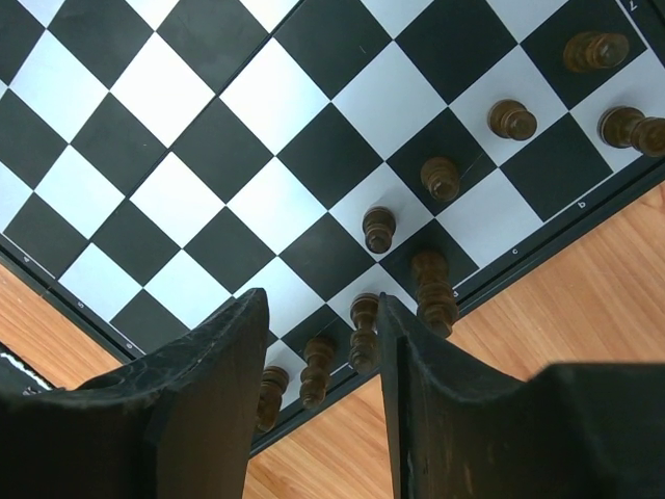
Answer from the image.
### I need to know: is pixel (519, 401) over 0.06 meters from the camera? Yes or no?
no

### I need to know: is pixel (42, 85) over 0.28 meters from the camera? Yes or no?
no

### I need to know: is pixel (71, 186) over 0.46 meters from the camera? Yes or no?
no

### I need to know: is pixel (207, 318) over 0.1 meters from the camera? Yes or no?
yes

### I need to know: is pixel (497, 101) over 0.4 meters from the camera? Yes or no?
no

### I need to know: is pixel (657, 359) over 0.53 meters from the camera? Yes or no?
no

